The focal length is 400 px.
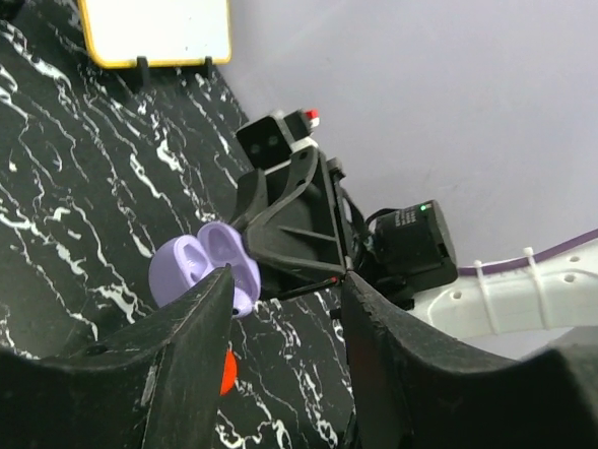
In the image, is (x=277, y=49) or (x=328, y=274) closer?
(x=328, y=274)

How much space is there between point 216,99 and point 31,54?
274 millimetres

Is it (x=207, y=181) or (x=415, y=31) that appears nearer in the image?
(x=207, y=181)

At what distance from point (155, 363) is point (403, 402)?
0.042 meters

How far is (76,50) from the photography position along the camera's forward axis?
40.8 centimetres

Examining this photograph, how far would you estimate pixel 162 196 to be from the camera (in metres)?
0.423

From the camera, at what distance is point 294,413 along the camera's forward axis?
447 mm

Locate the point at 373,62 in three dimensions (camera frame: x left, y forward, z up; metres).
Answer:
(-0.114, 0.614, 0.248)

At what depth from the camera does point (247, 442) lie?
375 millimetres

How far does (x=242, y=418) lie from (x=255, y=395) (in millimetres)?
31

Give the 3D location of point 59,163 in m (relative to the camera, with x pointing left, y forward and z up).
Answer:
(0.207, 0.336, 0.053)

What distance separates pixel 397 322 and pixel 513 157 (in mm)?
597

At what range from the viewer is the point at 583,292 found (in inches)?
12.42

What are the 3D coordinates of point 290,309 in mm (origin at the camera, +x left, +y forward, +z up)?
(11, 530, -113)

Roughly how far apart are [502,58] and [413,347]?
601mm

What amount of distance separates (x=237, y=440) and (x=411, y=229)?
0.825 ft

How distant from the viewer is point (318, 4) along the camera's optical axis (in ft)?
2.003

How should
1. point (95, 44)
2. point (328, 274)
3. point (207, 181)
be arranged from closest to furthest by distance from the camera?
1. point (328, 274)
2. point (95, 44)
3. point (207, 181)

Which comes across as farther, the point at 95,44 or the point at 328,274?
the point at 95,44

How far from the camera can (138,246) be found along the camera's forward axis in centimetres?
36.8

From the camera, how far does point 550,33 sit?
0.527 meters

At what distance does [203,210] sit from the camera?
46.9 centimetres

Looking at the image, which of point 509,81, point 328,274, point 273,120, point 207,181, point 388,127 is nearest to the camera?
point 328,274
